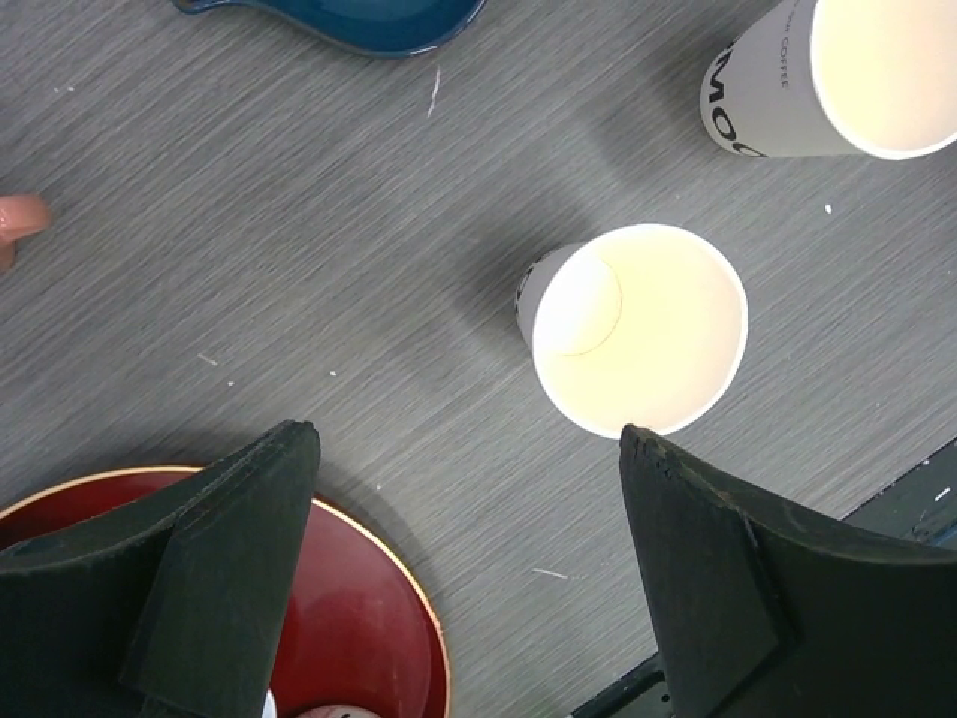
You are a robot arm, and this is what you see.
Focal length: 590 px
From where this photo was taken, how far away is the blue dish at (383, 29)? I need it in mm. Leave out the unit. Answer: 274
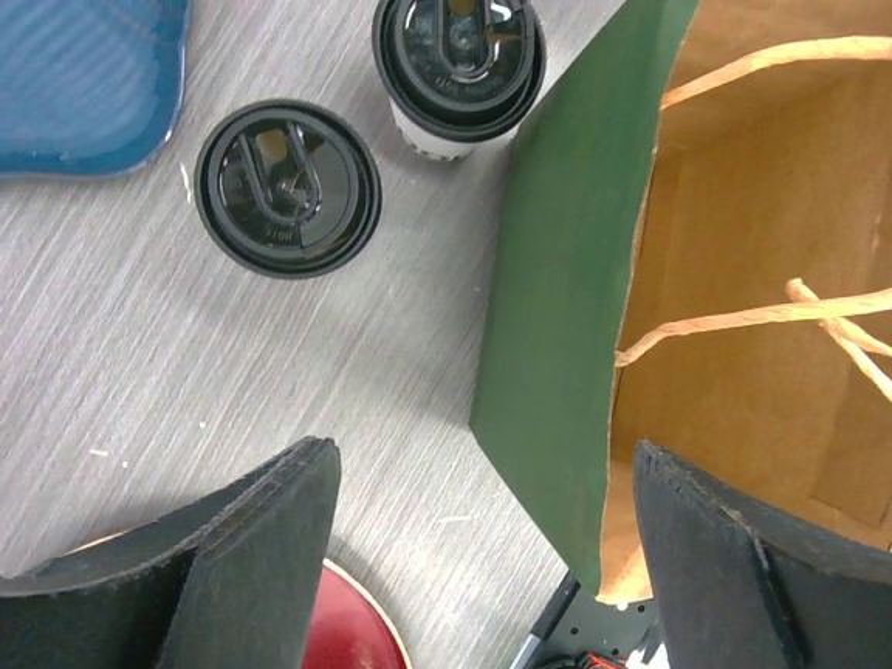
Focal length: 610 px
From where this photo was taken, how far away is the black sip lid at (459, 61)? I need it in mm. Leave out the unit. Answer: 298
